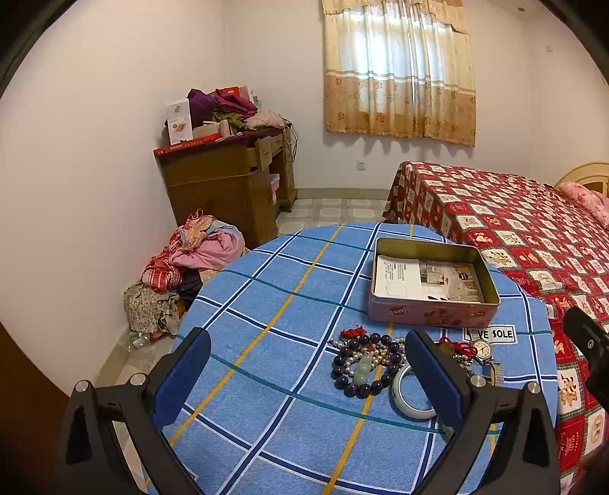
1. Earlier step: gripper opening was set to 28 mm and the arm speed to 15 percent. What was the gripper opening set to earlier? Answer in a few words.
28 mm
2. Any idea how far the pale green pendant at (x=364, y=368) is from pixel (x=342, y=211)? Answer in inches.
76.5 inches
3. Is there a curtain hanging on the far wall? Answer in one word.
Yes
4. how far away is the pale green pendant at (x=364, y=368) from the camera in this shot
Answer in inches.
9.6 inches
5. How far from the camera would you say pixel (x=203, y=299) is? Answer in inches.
14.1 inches
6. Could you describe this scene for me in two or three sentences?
This is a bedroom with white walls, where a table with a blue checked cover holds an open box and a small pile of jewelry between two dark gripper fingers. A bed with a red and white patterned cover is on the right, and a cluttered brown desk stands on the left beside a heap of clothes. A patterned curtain hangs over the window at the back.
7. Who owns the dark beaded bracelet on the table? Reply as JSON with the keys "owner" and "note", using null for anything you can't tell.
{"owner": null, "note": "The photo doesn't show who owns the bracelet."}
